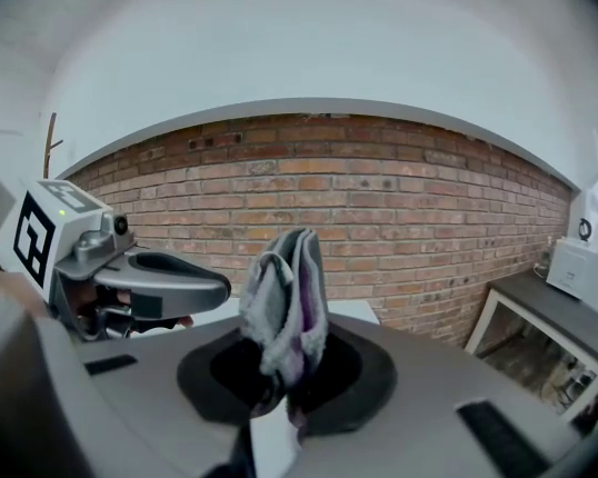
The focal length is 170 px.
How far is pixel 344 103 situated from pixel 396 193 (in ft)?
1.151

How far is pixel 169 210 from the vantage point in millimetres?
590

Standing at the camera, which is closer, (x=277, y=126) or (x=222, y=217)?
(x=277, y=126)

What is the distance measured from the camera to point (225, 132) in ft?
1.689

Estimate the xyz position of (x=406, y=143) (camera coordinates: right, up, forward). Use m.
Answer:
(0.397, 0.338, 0.507)

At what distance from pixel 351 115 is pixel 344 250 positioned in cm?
48.4

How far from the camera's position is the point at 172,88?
1.128 feet

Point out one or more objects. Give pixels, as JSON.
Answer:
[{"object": "cloth", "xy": [287, 305]}]

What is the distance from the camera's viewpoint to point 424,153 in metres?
0.512

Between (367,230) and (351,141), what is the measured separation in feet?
1.037

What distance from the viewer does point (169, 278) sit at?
102 millimetres

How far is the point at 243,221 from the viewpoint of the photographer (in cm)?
58.9

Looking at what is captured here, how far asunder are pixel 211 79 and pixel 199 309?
0.614 m

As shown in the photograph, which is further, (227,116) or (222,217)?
(222,217)

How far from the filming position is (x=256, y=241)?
0.604 m

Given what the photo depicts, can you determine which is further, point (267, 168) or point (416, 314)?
point (416, 314)

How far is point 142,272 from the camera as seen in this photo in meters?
0.094

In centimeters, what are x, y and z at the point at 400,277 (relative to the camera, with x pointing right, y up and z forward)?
(40.9, -15.7, 62.4)
